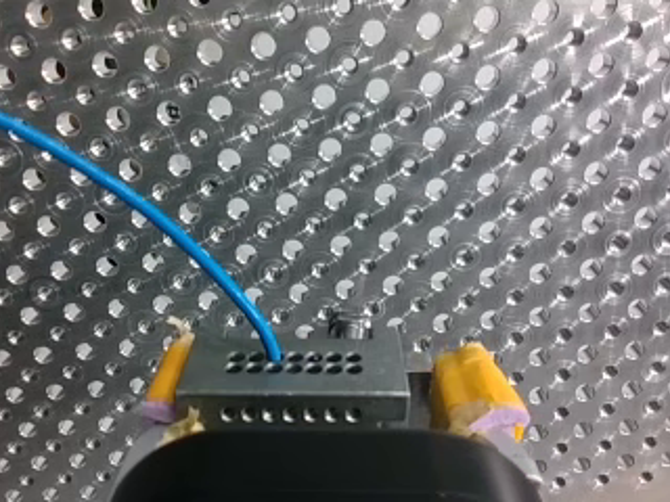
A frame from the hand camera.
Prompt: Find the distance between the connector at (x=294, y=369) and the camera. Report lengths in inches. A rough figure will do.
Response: 5 inches

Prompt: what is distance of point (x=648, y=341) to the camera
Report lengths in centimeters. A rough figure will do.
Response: 27 centimeters

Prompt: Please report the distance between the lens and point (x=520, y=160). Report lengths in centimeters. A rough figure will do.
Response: 25 centimeters

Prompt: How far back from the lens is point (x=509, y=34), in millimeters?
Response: 229 millimeters

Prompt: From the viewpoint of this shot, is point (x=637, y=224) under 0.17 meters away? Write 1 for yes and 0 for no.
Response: 0

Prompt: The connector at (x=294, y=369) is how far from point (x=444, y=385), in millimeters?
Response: 29 millimeters

